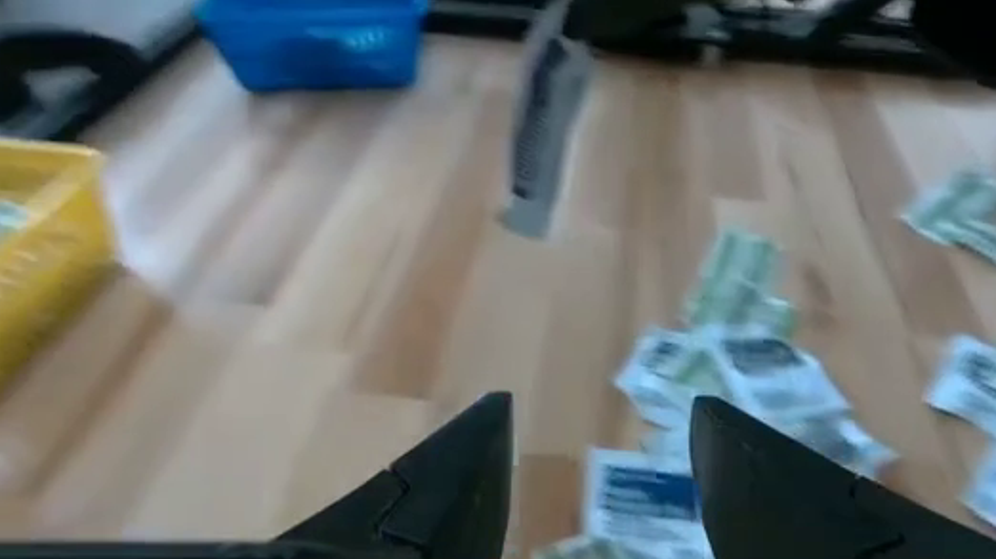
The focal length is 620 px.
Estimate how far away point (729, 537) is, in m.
0.09
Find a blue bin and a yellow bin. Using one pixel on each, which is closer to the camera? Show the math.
Blue bin: pixel (310, 33), depth ≈ 42.5 cm
Yellow bin: pixel (35, 275), depth ≈ 26.8 cm
Depths: 26.8 < 42.5
Answer: yellow bin
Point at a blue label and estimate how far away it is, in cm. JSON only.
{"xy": [640, 493], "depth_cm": 23.9}
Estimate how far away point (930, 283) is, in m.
0.33
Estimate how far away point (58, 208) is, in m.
0.27
